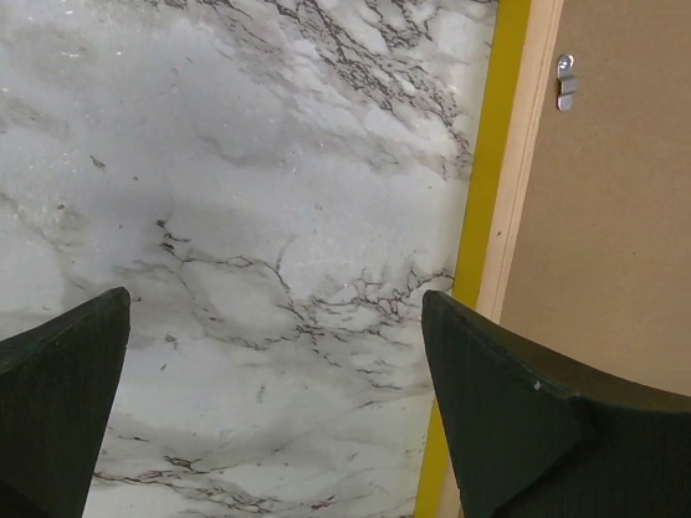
side shift to align with the metal clip: Right: 127 millimetres
TCP advance needed to reach the metal clip: 109 millimetres
